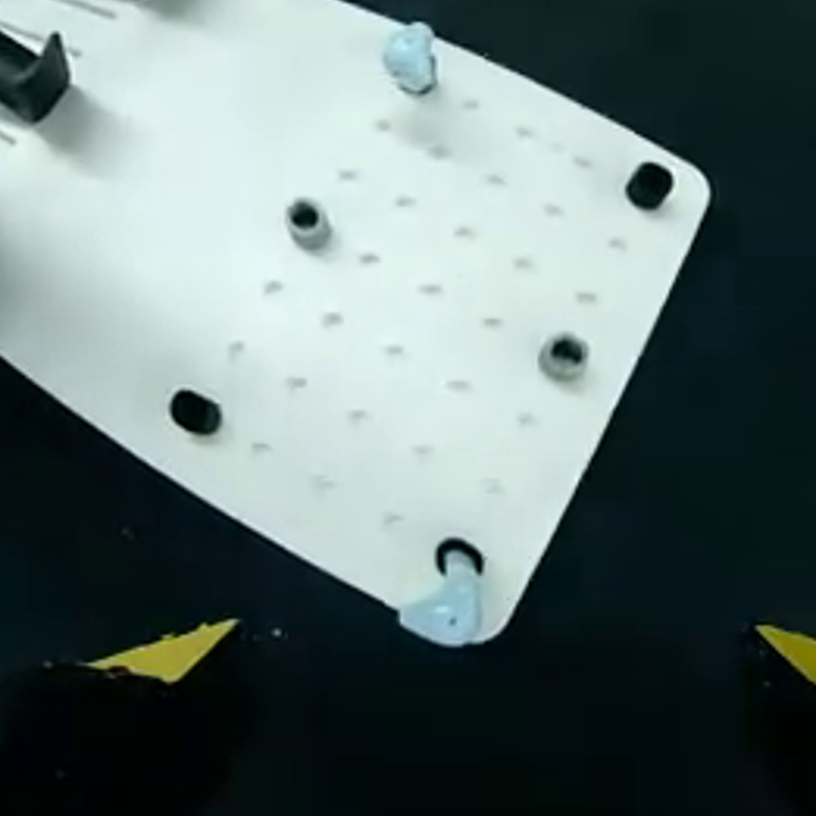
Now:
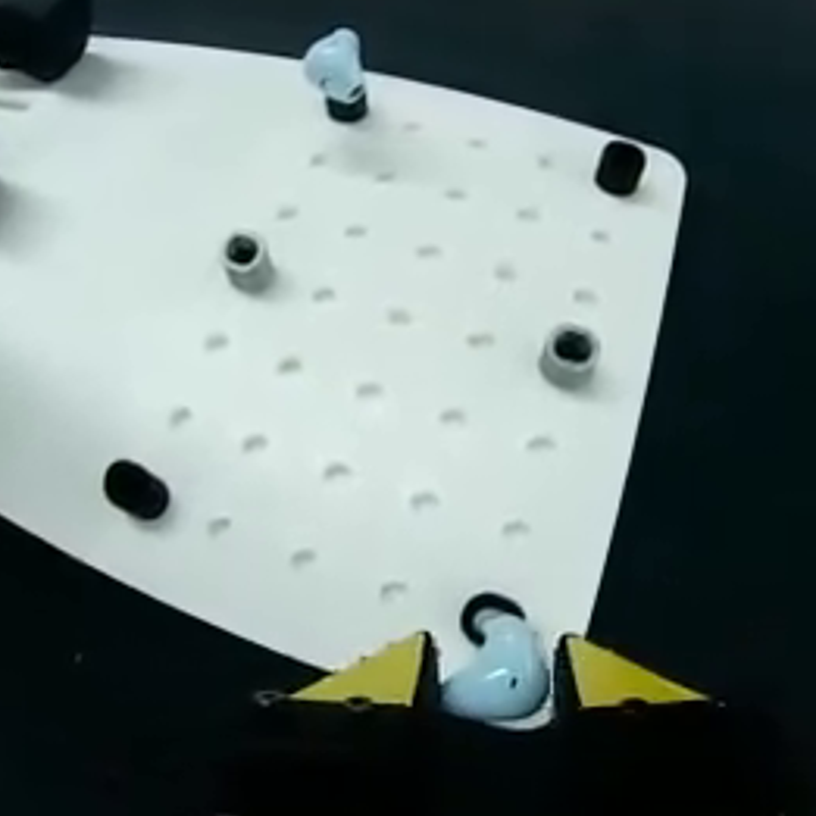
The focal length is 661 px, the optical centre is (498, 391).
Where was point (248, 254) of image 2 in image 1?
[309, 219]
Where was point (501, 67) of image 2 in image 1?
[568, 48]
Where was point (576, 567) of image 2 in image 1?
[532, 529]
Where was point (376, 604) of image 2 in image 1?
[378, 530]
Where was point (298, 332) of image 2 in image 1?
[343, 291]
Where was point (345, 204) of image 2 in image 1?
[399, 174]
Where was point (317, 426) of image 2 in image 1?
[349, 377]
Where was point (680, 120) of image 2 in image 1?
[722, 134]
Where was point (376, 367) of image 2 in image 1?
[404, 332]
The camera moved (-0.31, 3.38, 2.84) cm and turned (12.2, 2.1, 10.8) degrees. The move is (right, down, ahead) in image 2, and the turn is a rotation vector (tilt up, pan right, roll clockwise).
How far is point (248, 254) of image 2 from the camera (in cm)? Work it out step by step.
In image 1: (309, 219)
Lens distortion: too large to triangulate
Estimated depth ≈ 15.1 cm
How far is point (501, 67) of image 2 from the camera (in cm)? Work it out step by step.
In image 1: (568, 48)
Lens distortion: too large to triangulate
Estimated depth ≈ 20.5 cm
